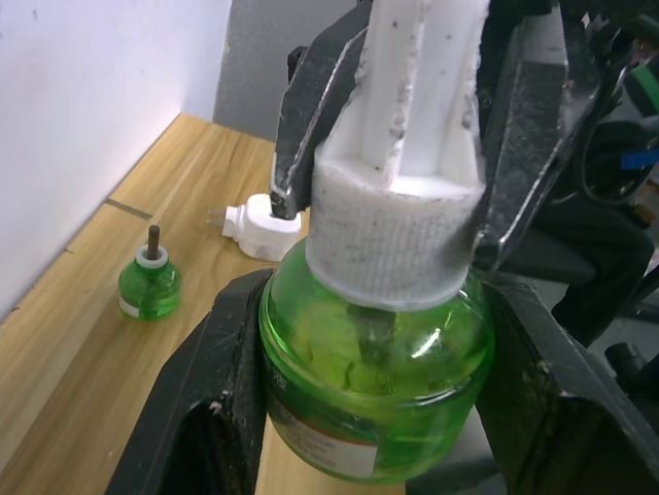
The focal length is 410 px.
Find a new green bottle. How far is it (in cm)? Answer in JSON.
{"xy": [374, 389], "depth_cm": 6.3}
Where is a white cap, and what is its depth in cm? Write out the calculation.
Location: (396, 190)
Opposite edges: (321, 145), (479, 158)
Size in pixels = √((479 - 321)² + (158 - 145)²) = 159 px
Real size ≈ 2.2 cm
Depth = focal length × real size / size in pixels = 410 × 2.2 / 159 = 5.7 cm
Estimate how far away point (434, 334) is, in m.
0.064
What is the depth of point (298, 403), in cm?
6.7
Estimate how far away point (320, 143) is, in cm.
6.1
